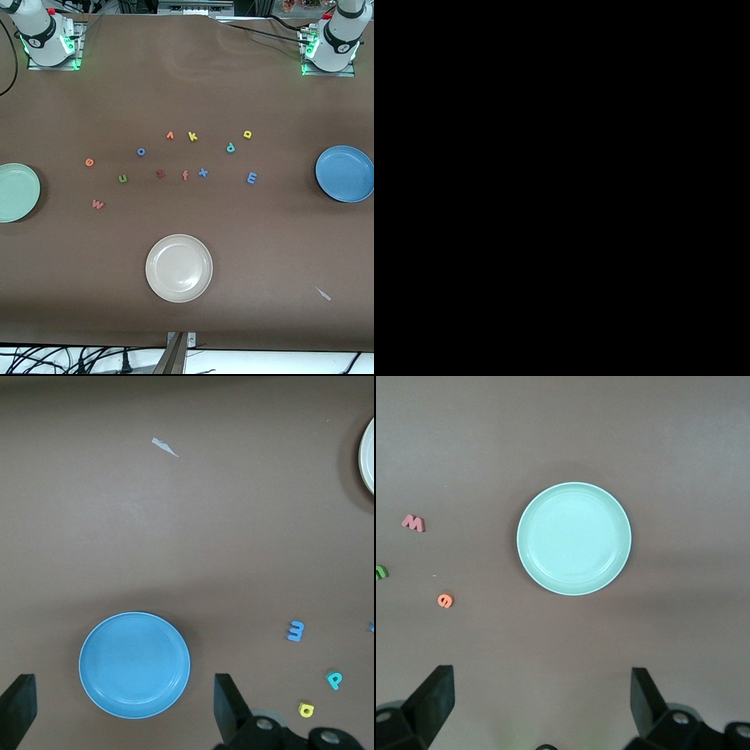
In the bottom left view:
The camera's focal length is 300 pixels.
**Robot, is the empty blue plate at (135,666) under 20 cm from your finger tips? Return a boolean.**
false

